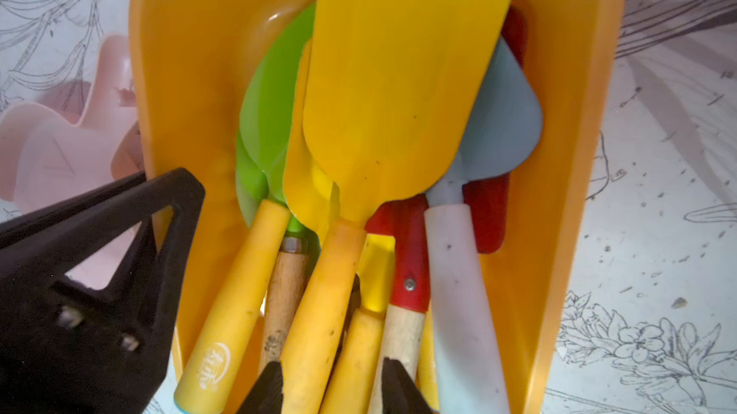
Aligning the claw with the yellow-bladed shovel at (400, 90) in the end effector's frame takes 2.4 cm right and 7.9 cm up.
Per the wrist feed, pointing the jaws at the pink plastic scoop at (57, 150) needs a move up.
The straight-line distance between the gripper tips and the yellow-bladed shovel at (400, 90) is 9.7 cm.
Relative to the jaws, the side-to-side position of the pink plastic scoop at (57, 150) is 21.3 cm left.
